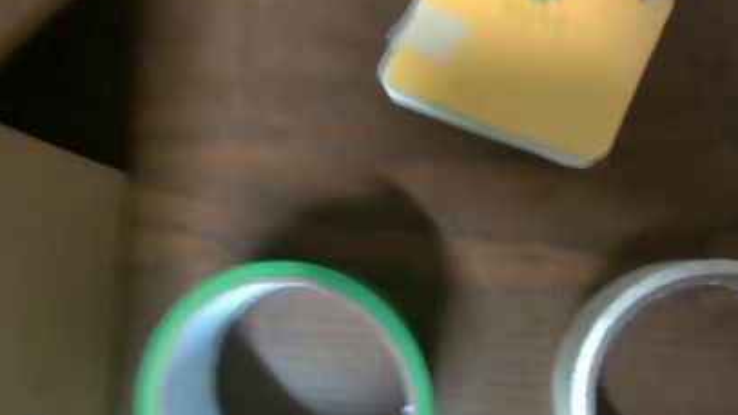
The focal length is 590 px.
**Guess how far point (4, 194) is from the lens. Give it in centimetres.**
15.7 cm

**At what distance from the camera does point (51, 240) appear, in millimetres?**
179 mm

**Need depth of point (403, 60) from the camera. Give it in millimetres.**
207 mm

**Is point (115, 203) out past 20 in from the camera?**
no

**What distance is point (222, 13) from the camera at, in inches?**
9.2 in

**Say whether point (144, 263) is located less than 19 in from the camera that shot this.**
yes

